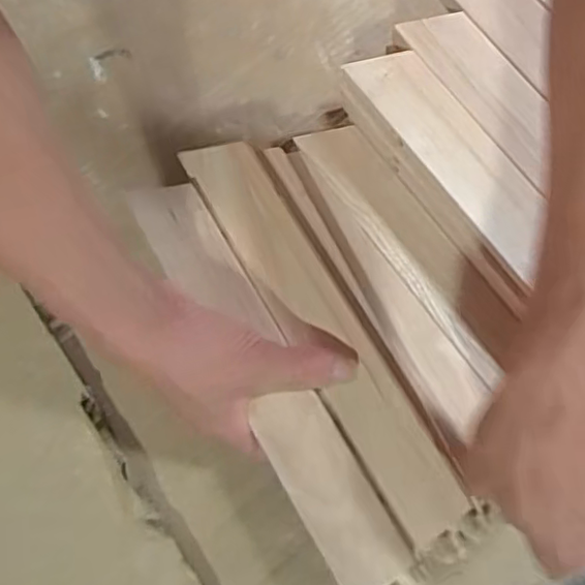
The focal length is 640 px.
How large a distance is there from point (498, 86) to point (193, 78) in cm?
25.5

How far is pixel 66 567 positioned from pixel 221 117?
0.338 metres

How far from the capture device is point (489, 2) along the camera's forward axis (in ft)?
1.320

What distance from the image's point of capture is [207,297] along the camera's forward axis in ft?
1.390

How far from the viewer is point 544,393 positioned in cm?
26.2

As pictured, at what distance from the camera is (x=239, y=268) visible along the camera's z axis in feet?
1.392

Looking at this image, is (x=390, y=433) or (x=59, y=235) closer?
(x=59, y=235)

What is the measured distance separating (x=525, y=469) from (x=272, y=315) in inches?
7.44

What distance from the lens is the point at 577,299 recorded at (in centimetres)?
23.6

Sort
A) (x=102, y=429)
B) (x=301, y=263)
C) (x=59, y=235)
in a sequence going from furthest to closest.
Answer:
(x=102, y=429)
(x=301, y=263)
(x=59, y=235)

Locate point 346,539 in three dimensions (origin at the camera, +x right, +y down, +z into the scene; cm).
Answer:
(3.4, 14.1, 39.6)

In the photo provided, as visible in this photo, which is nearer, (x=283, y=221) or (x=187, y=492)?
(x=283, y=221)

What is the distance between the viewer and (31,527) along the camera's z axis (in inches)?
19.18

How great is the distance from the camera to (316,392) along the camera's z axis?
1.340 feet

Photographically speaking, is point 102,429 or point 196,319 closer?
point 196,319

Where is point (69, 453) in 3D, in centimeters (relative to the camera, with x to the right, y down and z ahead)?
(-15.0, 10.7, 48.1)

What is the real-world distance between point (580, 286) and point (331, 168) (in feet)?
0.854

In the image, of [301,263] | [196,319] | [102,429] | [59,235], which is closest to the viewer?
[59,235]

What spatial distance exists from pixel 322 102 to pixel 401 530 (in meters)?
0.317

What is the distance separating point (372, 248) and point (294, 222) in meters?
0.065

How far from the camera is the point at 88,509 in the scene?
480 millimetres

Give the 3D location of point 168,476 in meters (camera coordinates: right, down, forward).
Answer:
(-0.084, 0.127, 0.488)

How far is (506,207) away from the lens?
0.382 m
